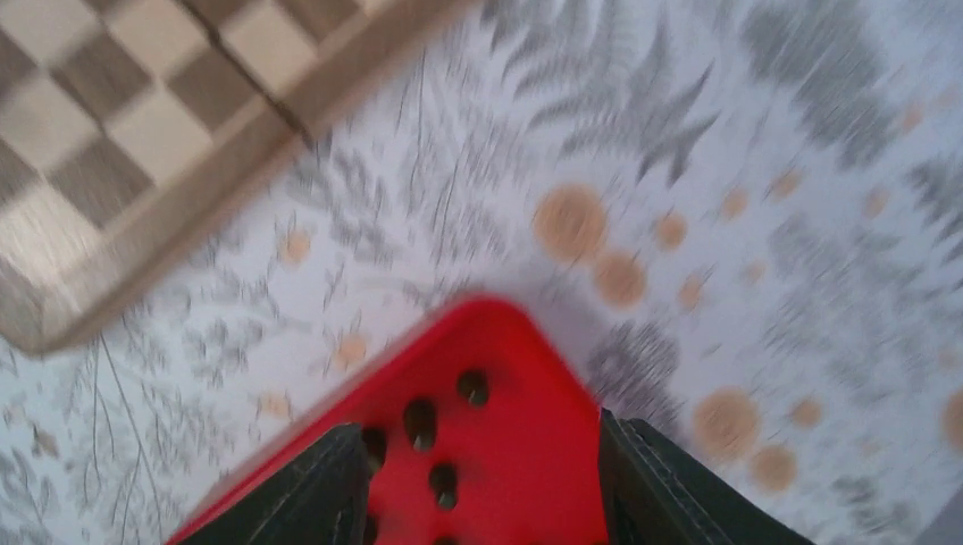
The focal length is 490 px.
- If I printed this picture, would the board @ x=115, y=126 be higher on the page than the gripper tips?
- yes
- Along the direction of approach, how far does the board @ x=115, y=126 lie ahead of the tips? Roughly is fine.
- about 5 in
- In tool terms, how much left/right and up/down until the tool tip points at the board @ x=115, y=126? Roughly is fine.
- left 6 in, up 2 in
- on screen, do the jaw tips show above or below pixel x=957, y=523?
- above
